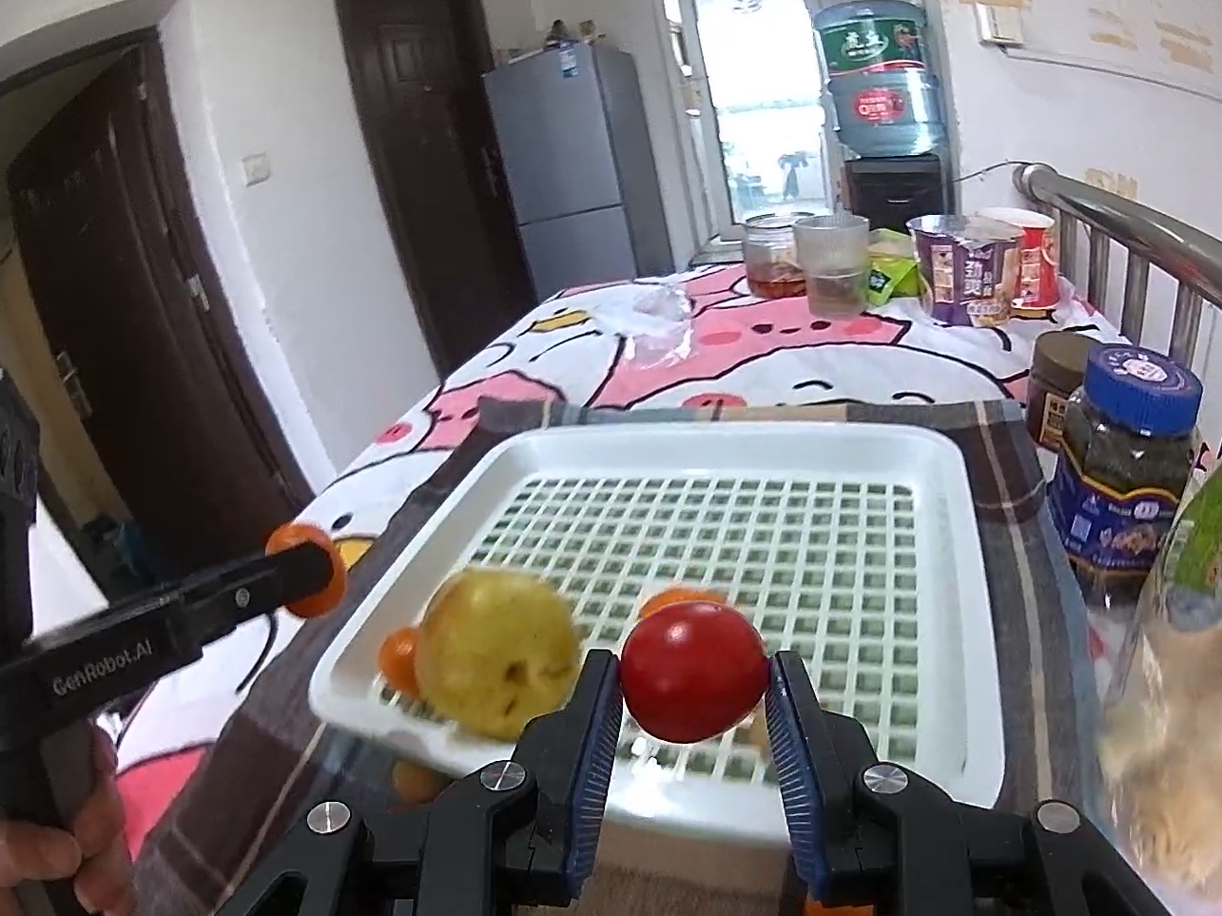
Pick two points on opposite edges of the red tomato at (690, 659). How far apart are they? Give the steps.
Actual size ≈ 2.8 cm
Endpoints: (680, 603), (706, 738)
Size in pixels = √((706 - 680)² + (738 - 603)²) = 137 px
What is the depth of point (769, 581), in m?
0.295
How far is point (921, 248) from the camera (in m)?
0.540
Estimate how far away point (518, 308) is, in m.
2.434
